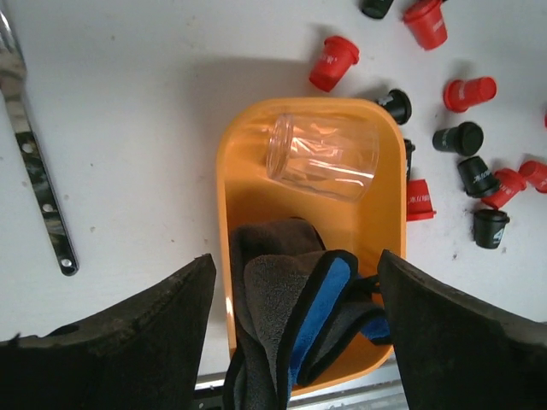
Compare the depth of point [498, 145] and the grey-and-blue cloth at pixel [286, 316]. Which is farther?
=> point [498, 145]
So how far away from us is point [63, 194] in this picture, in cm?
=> 26.2
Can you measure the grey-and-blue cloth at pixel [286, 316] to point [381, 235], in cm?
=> 14.7
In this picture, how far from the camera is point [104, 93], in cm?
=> 26.1
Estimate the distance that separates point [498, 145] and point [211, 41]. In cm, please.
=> 35.4
